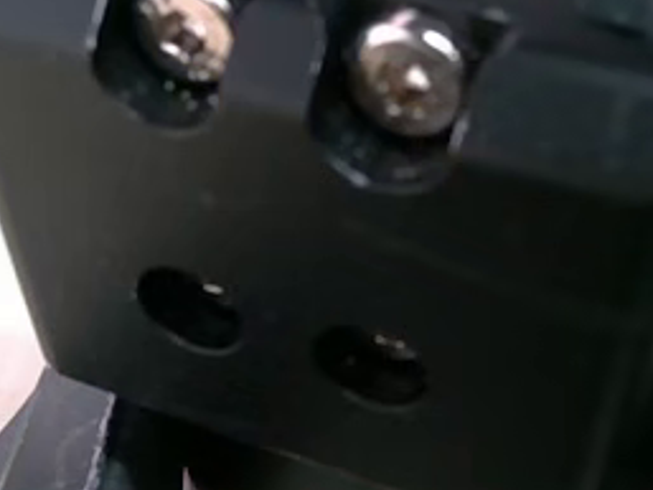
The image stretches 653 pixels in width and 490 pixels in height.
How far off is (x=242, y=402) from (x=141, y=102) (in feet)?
0.062

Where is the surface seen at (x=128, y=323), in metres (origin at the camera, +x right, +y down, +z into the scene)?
(-0.012, 0.005, 0.059)

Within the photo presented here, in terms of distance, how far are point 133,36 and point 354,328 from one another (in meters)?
0.020

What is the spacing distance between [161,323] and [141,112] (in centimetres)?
1.3

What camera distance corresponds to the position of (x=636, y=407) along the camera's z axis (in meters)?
0.052

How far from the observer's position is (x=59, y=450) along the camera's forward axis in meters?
0.068

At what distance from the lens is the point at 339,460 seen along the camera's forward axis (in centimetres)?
6.0

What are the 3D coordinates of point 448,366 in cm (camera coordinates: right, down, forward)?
(0.6, 0.6, 5.3)

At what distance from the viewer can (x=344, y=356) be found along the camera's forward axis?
2.23 inches

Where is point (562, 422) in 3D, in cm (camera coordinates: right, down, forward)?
(1.2, 0.9, 5.2)

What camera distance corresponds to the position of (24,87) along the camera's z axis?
52mm

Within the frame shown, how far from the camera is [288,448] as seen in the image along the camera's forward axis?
0.198 ft

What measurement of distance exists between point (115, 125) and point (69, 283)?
1.2cm

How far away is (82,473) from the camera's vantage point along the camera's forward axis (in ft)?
0.218

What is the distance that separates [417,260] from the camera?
0.164ft

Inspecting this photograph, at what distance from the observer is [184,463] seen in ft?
0.266
